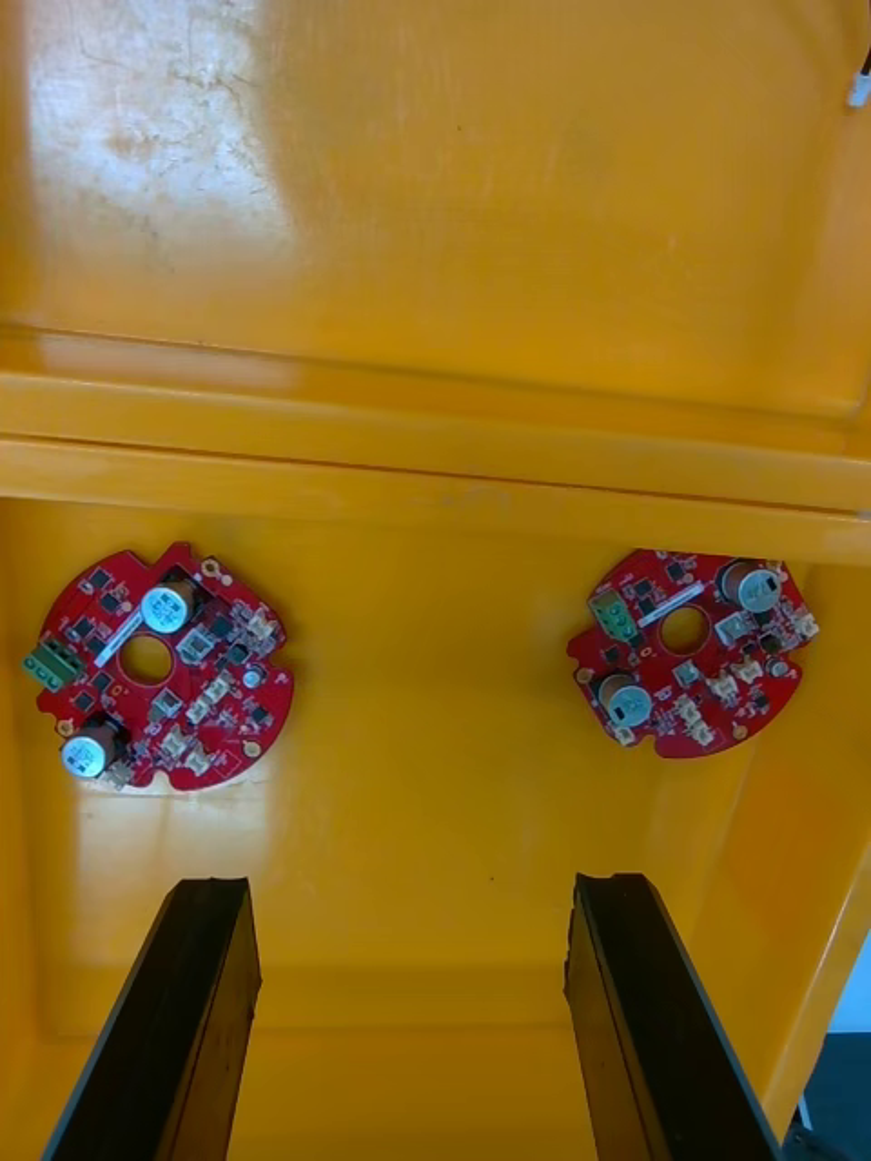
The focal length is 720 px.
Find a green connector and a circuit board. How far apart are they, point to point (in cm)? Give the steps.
Green connector: at (49, 663), depth ~ 24.3 cm
Circuit board: at (739, 666), depth ~ 27.6 cm
Difference in the image plane ~ 25.1 cm
Depth difference = 27.6 - 24.3 = 3.3 cm
Distance = sqrt(difference in the image plane**2 + depth difference**2) = sqrt(25.1**2 + 3.3**2) = 25.3 cm
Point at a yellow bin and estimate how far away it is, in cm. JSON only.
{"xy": [421, 340], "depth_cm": 23.5}
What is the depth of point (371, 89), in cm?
20.9
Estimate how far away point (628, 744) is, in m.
0.277
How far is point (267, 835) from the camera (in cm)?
29.5
